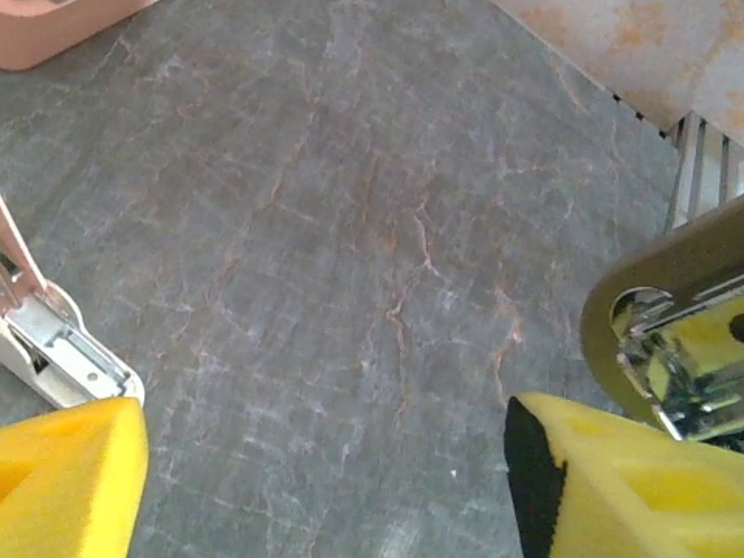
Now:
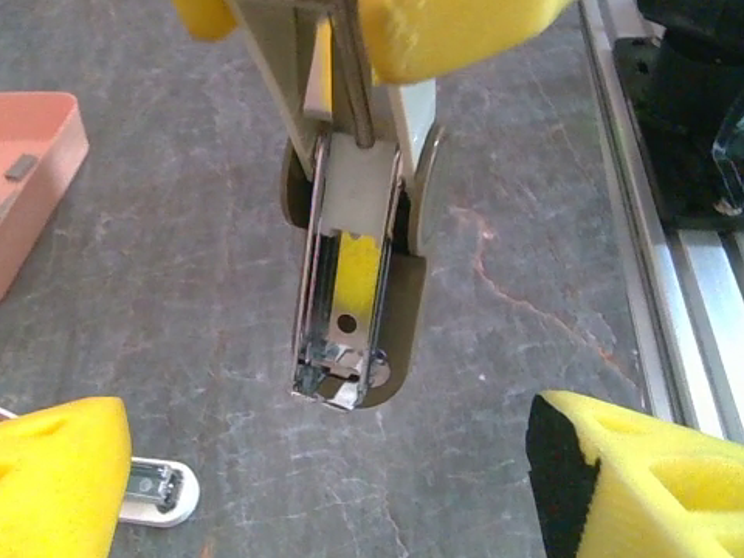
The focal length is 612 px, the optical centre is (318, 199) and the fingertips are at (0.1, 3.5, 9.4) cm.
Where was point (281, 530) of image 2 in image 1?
[200, 509]
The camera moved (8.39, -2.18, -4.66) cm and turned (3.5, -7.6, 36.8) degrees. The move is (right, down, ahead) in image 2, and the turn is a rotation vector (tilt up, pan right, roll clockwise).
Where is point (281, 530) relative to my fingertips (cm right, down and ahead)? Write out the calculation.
Match in image 1: (200, 509)
Lens distortion: small
Without the rotation = (200, 509) rotated by (-3.5, 7.6, -36.8) degrees = (503, 541)
Parallax in x = 503 − 281 = 222 px
Pixels from centre = 503 − 318 = 185 px
Depth = (focal length × move right − pixels from centre × move ahead) ÷ parallax = (612 × 8.39 − 185 × (-4.66)) ÷ 222 = (5134.68 − (-862.1)) ÷ 222 = 5996.78 ÷ 222 = 27.0 cm
Right of the camera = (x − centre x) × depth ÷ focal length = (281 − 318) × 27.0 ÷ 612 = -1.6 cm
Down from the camera = (y − centre y) × depth ÷ focal length = (530 − 199) × 27.0 ÷ 612 = 14.6 cm
Offset = (right, down, depth) − fingertips = (-1.6, 14.6, 27.0) − (0.1, 3.5, 9.4) = (-1.7, 11.1, 17.6) cm
Would closing now pinch that exact spot? no
